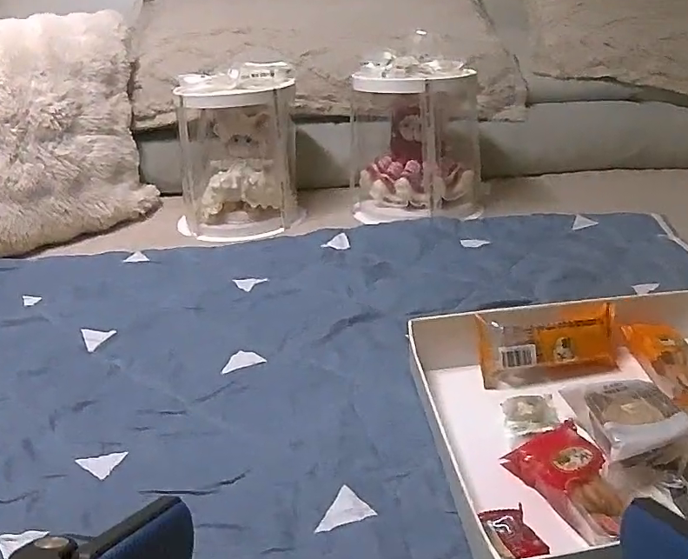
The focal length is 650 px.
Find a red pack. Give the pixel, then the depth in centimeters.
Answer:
(561, 466), 38.6 centimeters

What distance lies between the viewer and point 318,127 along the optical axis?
1.098 metres

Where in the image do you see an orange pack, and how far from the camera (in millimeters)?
(548, 344), 523 millimeters

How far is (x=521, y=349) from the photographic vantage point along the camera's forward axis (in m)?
0.520

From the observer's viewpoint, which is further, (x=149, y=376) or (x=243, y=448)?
(x=149, y=376)

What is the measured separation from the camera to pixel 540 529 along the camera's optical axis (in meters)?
0.375

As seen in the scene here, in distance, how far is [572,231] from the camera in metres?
0.817

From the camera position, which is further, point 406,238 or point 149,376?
point 406,238

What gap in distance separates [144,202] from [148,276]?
0.938 ft

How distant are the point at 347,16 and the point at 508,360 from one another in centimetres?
86.7

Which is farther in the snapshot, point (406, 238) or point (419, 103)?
point (419, 103)

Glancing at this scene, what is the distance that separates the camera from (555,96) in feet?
3.724

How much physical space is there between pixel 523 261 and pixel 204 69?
0.641 meters

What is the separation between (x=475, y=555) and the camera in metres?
0.354

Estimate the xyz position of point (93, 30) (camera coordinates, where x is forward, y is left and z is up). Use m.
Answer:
(0.939, 0.406, 0.405)

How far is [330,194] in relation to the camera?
109.5 centimetres

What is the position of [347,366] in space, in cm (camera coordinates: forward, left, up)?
(57.8, -0.3, -7.8)

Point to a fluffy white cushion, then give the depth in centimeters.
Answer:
[27, 136], 83.6 centimeters

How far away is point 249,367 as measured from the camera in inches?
23.12

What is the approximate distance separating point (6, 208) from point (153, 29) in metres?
0.504
